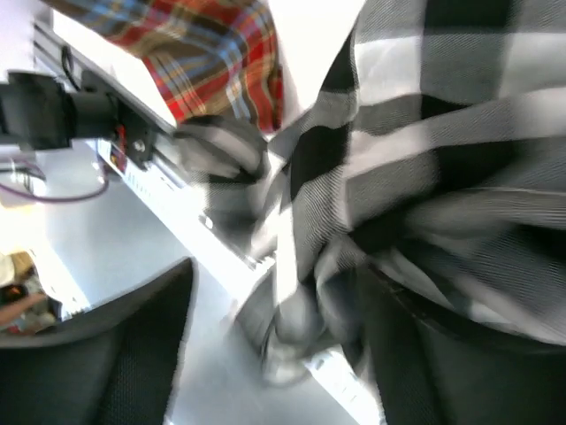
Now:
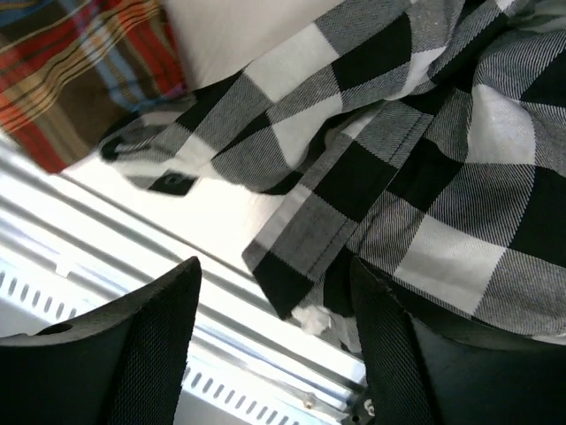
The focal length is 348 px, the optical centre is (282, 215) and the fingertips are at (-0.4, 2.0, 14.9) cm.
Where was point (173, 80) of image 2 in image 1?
[268, 122]
